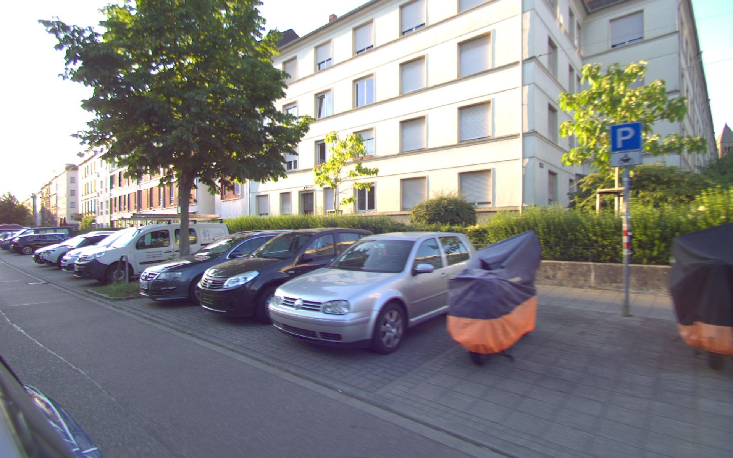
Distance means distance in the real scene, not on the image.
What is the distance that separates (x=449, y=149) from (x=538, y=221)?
976 centimetres

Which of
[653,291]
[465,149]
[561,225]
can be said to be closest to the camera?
[653,291]

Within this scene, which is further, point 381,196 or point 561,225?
point 381,196

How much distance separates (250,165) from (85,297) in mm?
5274

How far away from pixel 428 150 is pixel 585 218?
1114 centimetres

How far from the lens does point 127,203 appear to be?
177 feet

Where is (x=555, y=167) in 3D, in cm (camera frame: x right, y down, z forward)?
(929, -280, 1816)

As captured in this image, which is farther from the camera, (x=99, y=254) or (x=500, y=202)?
(x=500, y=202)

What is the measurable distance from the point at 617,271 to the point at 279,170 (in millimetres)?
8330

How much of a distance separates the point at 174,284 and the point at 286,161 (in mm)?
5192

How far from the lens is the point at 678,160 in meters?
19.6

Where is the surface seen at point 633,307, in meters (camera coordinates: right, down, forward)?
(4.62, 1.31, 6.45)

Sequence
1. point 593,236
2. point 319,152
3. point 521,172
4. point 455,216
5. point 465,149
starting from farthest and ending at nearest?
point 319,152
point 465,149
point 521,172
point 455,216
point 593,236

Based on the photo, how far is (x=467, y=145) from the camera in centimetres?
1769

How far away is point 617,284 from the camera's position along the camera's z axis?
8020 mm

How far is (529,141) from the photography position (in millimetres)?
15900

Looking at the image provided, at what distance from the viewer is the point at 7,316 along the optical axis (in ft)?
23.5

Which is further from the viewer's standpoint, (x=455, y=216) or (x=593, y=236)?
(x=455, y=216)

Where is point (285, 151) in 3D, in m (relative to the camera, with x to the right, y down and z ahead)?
(-2.14, -2.10, 10.79)

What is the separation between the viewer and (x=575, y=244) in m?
8.67

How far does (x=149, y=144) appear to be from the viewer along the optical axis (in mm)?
9610

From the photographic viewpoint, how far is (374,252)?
22.1 feet

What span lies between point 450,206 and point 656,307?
29.5 ft
